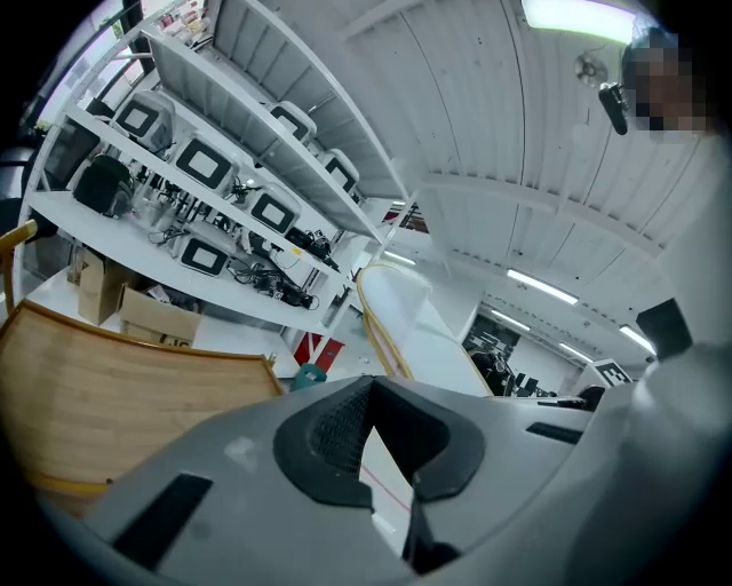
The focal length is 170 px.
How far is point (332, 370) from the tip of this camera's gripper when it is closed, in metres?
2.050

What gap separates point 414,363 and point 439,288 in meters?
4.796

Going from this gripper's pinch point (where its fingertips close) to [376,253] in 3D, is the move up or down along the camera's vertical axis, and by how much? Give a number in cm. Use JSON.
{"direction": "up", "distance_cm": 36.1}

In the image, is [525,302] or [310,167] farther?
[525,302]

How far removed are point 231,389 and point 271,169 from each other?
1384mm

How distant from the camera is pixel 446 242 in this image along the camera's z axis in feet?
10.954

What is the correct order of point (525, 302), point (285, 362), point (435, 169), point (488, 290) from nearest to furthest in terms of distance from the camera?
1. point (285, 362)
2. point (435, 169)
3. point (525, 302)
4. point (488, 290)

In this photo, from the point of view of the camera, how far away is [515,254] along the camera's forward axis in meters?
2.370

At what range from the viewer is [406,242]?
458.3 centimetres

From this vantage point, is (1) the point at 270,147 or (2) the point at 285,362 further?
(2) the point at 285,362

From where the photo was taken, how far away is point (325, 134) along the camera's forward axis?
0.994 metres

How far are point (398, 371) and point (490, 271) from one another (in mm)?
3778

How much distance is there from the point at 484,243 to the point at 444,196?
1146 millimetres

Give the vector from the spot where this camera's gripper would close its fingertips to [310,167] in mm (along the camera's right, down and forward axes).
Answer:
(-304, -676, 617)

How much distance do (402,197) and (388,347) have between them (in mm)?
1448

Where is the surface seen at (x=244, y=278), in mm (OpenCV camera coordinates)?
(-872, -98, 1045)

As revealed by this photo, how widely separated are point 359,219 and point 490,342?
5.979 metres

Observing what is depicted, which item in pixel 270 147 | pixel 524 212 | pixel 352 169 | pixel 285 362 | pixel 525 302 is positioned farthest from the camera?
pixel 525 302

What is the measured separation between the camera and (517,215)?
1733mm

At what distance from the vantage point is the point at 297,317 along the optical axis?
117.2 cm

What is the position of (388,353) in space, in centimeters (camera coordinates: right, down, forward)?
(2.0, 6.5, 18.2)

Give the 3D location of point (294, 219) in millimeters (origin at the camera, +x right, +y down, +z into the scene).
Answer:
(-459, -448, 958)

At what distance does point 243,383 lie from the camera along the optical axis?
1.063 ft

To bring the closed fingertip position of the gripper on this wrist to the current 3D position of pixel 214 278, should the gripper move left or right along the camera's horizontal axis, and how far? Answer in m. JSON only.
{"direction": "left", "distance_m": 0.879}

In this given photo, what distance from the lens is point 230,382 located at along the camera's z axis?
11.86 inches

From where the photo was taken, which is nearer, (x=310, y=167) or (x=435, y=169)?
(x=310, y=167)

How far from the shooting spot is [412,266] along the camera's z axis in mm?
5173
